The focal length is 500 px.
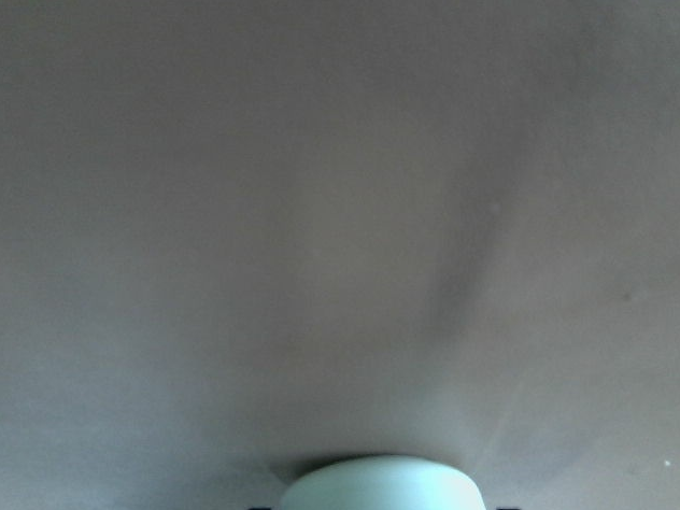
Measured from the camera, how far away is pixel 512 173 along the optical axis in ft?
0.201

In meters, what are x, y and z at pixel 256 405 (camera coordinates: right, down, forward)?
(-0.018, 0.032, 0.106)

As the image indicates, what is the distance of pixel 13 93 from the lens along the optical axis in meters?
0.051

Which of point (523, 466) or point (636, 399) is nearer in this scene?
point (636, 399)

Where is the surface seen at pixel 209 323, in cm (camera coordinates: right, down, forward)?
(-2.2, 1.1, 8.3)

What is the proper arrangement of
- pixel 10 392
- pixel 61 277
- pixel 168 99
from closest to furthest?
pixel 168 99, pixel 61 277, pixel 10 392

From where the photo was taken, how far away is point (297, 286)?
7.7 cm

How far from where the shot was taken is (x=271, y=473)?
0.138 meters

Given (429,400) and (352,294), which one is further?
(429,400)

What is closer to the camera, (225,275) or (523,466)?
(225,275)

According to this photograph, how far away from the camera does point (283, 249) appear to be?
0.230ft

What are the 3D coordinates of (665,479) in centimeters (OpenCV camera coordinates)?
(10.3, 7.1, 15.6)

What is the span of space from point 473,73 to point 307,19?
1.8 cm

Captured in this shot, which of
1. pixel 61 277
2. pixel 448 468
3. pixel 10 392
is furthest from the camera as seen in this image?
pixel 448 468

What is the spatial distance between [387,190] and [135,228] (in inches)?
1.33

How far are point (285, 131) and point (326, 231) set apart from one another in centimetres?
1.7

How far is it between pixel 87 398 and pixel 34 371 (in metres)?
0.013

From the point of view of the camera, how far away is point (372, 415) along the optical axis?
0.112 m

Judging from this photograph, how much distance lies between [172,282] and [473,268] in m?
0.045

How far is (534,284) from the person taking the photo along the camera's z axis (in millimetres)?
78

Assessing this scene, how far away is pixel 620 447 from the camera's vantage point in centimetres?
13.3

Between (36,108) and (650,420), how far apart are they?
0.453 ft

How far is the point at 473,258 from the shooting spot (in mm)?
73
